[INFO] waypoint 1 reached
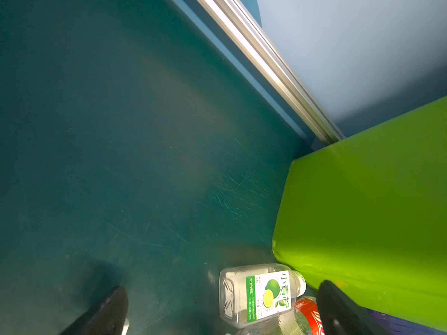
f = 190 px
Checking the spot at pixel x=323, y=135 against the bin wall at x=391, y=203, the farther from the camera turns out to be the spot at pixel x=323, y=135.
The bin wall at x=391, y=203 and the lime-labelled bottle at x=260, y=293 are 19.7 centimeters apart.
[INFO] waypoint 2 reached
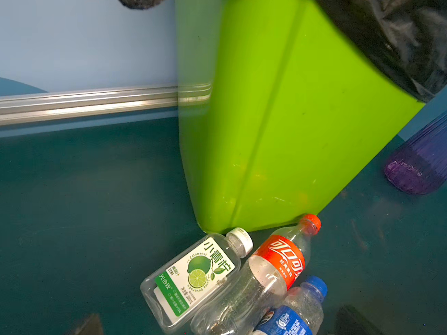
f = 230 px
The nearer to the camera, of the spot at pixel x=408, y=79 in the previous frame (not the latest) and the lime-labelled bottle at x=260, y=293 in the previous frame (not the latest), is the lime-labelled bottle at x=260, y=293 in the previous frame (not the latest).
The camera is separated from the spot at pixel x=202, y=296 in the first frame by 24.1 centimeters.
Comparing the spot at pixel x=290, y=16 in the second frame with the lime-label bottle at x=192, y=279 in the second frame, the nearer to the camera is the spot at pixel x=290, y=16 in the second frame.
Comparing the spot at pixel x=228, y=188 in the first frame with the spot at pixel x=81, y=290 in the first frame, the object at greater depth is the spot at pixel x=228, y=188 in the first frame.
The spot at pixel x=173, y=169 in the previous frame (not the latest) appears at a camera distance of 25.9 centimeters.
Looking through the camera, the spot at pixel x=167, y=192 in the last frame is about 38.8 centimeters away.
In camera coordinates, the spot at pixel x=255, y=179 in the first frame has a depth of 35.1 centimeters.
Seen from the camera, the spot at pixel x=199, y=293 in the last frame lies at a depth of 26.3 centimeters.
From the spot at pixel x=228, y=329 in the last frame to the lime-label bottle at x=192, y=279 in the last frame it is 6.5 centimeters.
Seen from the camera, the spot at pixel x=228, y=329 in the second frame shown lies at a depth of 23.7 centimeters.
